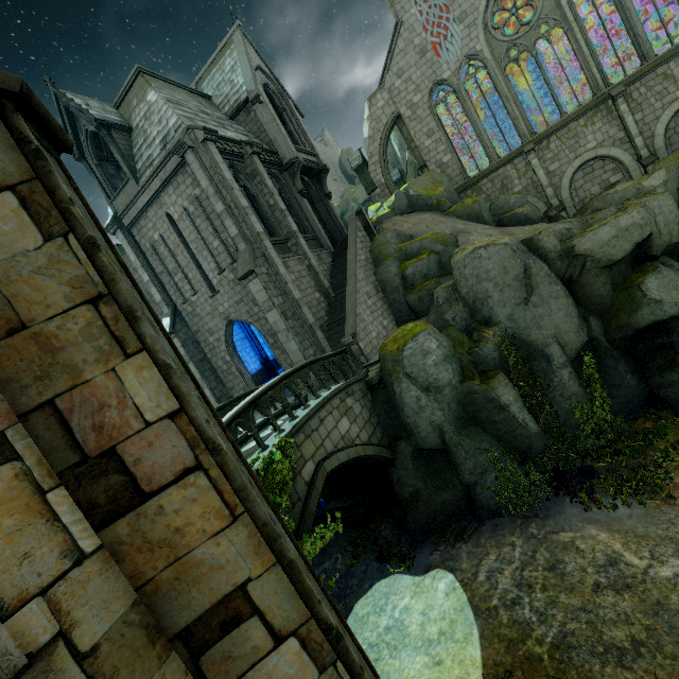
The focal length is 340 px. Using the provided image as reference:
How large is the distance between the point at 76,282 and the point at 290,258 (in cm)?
1551

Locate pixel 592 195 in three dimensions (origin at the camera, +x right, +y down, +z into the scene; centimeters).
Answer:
(1649, -937, 2212)

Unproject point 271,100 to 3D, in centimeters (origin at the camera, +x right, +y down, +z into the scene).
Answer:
(-473, -1653, 2345)

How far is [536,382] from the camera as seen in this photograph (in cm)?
1217

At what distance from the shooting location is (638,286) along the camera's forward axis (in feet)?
36.1

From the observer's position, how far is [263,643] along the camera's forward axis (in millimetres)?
2463

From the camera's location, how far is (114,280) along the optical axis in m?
2.29

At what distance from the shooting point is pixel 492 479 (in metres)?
11.3

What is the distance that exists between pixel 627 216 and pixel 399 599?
14.4m

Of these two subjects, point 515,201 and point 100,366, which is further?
point 515,201

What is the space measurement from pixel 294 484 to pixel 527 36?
28.9 m

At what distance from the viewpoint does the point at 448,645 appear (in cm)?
841

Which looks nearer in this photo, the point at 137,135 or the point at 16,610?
the point at 16,610

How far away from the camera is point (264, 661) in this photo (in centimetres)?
246

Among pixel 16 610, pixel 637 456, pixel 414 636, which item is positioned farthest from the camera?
pixel 637 456

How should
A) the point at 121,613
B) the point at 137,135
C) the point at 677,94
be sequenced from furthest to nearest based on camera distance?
the point at 677,94 → the point at 137,135 → the point at 121,613

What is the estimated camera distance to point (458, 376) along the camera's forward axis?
11.8m

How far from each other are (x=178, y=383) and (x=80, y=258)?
1065 millimetres

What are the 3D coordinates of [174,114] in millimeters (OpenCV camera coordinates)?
(-7559, -10329, 15555)

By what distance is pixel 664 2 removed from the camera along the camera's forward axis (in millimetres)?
21938

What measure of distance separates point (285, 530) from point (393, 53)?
101 feet

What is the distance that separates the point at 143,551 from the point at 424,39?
3106 centimetres

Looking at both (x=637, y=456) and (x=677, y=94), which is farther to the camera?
(x=677, y=94)
